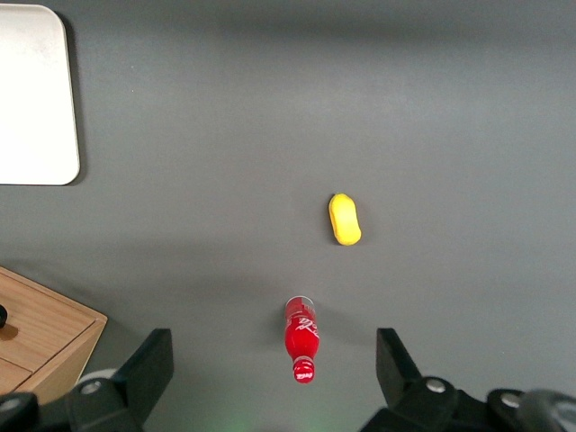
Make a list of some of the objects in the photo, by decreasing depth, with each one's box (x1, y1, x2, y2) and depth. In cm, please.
yellow toy: [328, 194, 362, 246]; 55.8 cm
white tray: [0, 4, 79, 184]; 55.8 cm
wooden drawer box: [0, 267, 107, 404]; 50.8 cm
red soda bottle: [284, 296, 320, 383]; 50.2 cm

